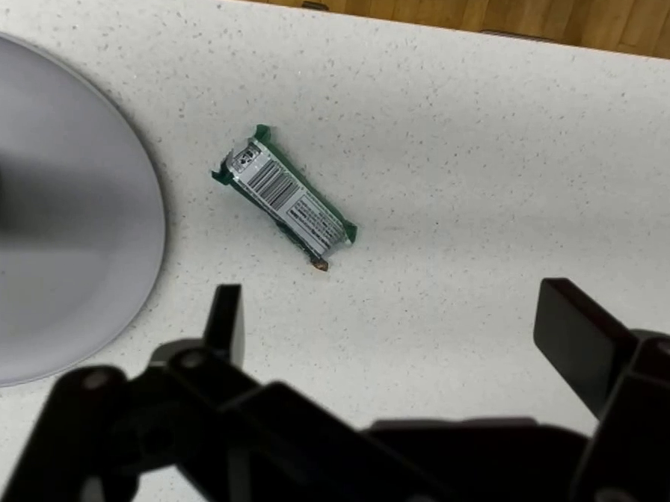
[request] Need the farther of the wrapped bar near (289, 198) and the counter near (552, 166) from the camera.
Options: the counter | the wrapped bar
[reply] the counter
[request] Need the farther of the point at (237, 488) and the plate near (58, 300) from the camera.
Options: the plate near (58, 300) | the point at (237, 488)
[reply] the plate near (58, 300)
